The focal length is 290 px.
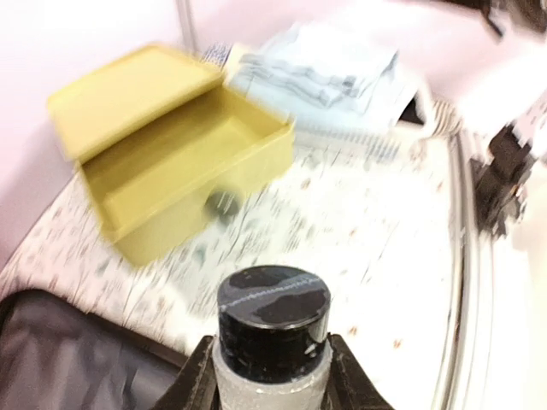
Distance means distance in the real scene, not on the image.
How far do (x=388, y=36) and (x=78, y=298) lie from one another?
77.5 centimetres

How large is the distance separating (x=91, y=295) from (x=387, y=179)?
20.67 inches

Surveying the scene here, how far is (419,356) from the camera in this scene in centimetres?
30.6

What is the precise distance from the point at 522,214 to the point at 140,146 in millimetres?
680

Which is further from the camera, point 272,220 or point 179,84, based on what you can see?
point 272,220

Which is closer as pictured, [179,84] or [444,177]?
[179,84]

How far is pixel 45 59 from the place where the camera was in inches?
14.23

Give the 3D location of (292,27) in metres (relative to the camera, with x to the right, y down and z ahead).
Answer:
(0.049, -0.392, 0.578)

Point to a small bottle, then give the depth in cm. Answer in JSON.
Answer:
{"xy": [273, 313], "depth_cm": 6.2}

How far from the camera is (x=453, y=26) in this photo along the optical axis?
1.487ft

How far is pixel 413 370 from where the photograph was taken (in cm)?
29.6

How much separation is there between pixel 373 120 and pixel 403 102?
0.102 meters

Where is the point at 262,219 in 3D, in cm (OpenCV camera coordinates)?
(-1.2, 2.9, 44.4)

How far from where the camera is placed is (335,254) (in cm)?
40.5

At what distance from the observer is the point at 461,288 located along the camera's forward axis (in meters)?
0.360

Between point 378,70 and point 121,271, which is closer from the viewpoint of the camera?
point 121,271

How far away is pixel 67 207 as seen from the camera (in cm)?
46.4

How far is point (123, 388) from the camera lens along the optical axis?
253mm
